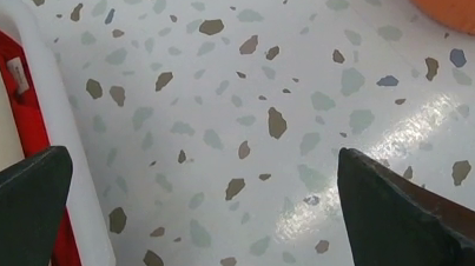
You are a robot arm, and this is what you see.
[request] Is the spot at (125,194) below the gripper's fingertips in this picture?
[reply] Yep.
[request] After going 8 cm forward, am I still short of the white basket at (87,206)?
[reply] nope
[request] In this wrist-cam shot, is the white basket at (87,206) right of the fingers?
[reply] nope
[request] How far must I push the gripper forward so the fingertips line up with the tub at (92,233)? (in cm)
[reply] Around 2.0 cm to go.
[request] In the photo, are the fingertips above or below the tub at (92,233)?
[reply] The fingertips appear above the tub at (92,233) in the photo.
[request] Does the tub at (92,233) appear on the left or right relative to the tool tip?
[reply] Left, I think.
